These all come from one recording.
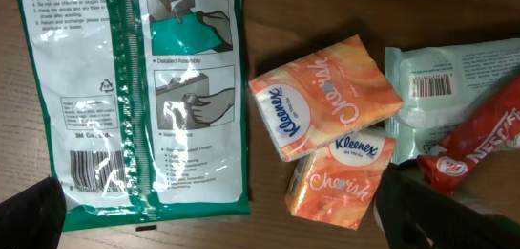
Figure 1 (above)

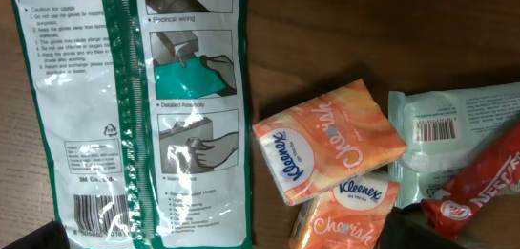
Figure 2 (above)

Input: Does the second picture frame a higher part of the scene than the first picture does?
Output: Yes
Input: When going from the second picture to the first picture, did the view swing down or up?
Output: Down
